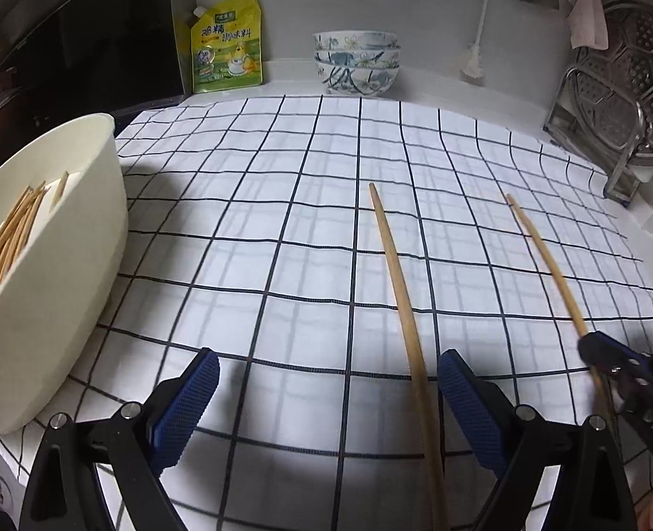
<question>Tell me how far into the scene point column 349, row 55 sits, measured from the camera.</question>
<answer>about 28.1 cm</answer>
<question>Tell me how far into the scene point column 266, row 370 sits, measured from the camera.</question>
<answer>about 12.9 cm</answer>
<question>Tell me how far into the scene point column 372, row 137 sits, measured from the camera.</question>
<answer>about 27.6 cm</answer>
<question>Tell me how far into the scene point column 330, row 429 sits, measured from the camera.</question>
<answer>about 11.2 cm</answer>
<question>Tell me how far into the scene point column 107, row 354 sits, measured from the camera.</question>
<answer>about 12.4 cm</answer>
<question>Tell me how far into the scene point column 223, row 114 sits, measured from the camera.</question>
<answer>about 30.0 cm</answer>
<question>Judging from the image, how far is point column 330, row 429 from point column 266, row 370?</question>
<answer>about 4.1 cm</answer>
